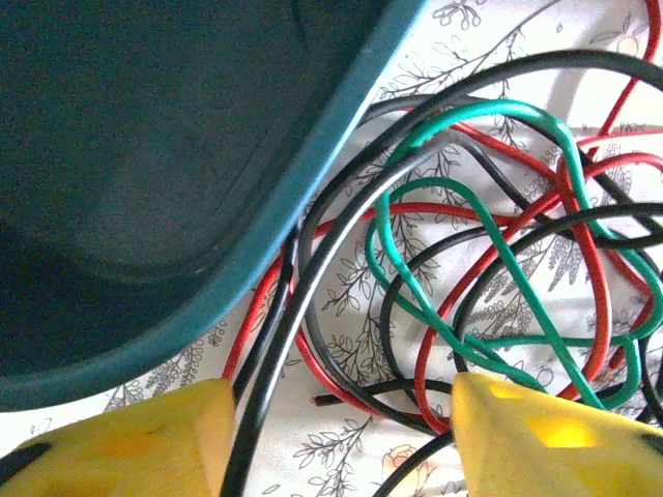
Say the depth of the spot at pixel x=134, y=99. 12.2 cm
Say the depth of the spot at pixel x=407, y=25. 6.4 cm
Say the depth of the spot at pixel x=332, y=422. 13.0 cm
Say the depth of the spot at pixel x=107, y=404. 12.4 cm
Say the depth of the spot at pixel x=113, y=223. 12.1 cm
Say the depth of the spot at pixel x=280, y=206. 6.3 cm
